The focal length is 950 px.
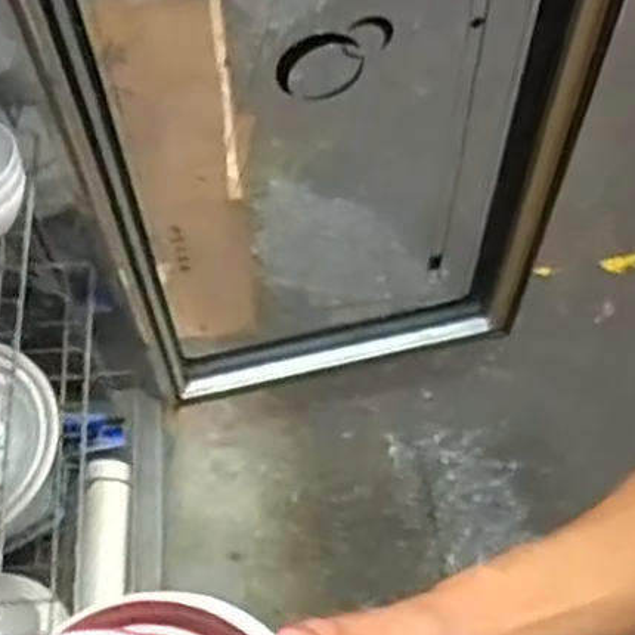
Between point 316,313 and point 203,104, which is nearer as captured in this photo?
point 316,313

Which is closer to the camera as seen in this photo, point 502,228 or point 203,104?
point 502,228

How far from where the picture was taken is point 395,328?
146.0 cm

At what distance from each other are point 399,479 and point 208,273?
0.49 m

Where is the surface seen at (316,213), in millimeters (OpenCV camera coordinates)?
(-2, -193, 1770)

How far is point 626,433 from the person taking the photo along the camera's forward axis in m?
1.60

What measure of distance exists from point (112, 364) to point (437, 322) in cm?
49.7

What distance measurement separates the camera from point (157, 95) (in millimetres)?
1914

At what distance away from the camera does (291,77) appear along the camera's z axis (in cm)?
95.8

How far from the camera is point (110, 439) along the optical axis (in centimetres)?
129.3

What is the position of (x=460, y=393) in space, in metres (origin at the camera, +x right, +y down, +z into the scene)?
(0.237, 0.127, 1.613)

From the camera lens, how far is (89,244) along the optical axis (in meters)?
1.13

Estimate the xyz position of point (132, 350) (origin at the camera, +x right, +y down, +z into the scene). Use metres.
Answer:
(-0.280, 0.050, 1.423)

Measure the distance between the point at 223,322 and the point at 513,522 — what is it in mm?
586

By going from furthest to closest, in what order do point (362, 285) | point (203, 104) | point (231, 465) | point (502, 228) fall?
point (203, 104)
point (362, 285)
point (231, 465)
point (502, 228)

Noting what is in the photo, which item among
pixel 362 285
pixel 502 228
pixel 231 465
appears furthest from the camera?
pixel 362 285

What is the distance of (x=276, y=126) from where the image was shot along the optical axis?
5.860 feet

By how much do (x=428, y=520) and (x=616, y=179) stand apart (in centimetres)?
68.9

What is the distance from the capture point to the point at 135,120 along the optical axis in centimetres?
185.9

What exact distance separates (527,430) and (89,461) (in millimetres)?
736

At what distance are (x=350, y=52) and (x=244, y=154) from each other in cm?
85.9

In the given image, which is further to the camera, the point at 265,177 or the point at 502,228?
the point at 265,177

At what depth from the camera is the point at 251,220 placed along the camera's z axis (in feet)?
5.74
